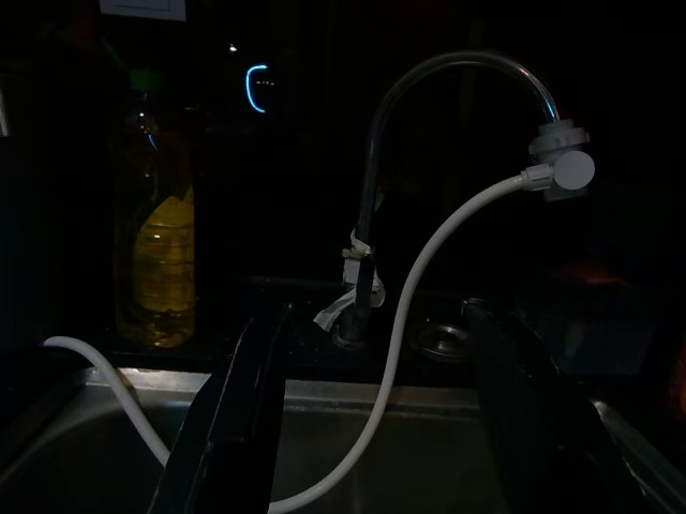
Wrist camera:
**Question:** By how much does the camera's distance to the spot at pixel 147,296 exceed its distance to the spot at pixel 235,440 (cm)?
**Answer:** 37.3

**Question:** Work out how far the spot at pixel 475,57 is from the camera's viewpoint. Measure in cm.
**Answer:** 34.6

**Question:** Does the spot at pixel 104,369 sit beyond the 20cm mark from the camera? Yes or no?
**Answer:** Yes.

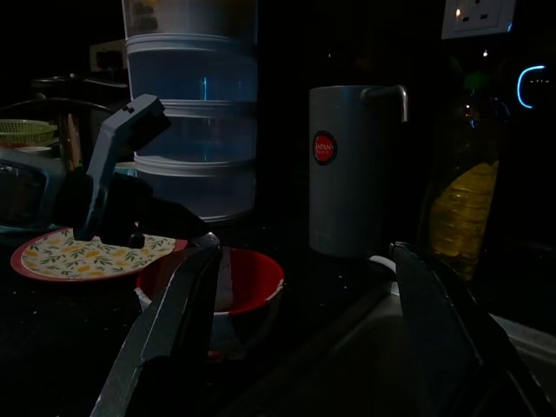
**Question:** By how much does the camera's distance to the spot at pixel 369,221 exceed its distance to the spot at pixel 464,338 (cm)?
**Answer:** 42.4

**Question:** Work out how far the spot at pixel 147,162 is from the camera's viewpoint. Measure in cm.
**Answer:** 60.0

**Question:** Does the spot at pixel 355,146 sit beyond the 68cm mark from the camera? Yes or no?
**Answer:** No.

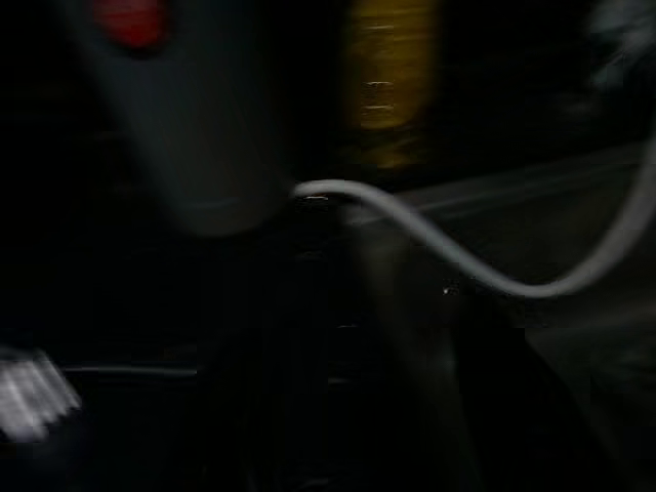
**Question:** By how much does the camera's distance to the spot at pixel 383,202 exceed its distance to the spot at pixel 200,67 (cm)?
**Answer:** 10.6

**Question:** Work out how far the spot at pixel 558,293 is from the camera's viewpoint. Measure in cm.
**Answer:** 37.9

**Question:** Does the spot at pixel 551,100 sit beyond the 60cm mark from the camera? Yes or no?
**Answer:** No.

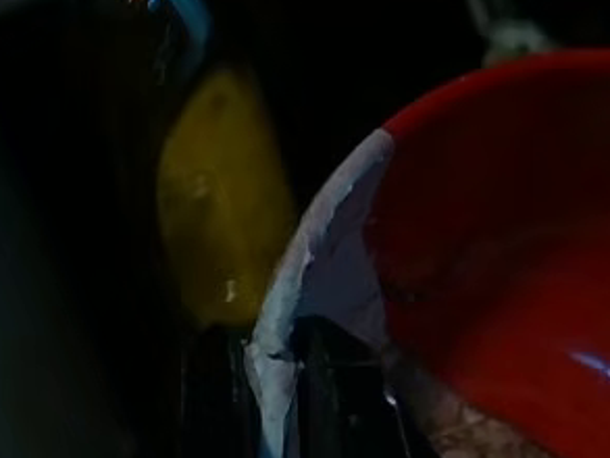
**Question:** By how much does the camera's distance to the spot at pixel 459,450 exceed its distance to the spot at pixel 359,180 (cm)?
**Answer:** 3.3

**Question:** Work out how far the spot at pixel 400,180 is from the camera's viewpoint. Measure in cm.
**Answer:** 12.6

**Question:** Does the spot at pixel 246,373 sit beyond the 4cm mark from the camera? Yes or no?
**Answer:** Yes.

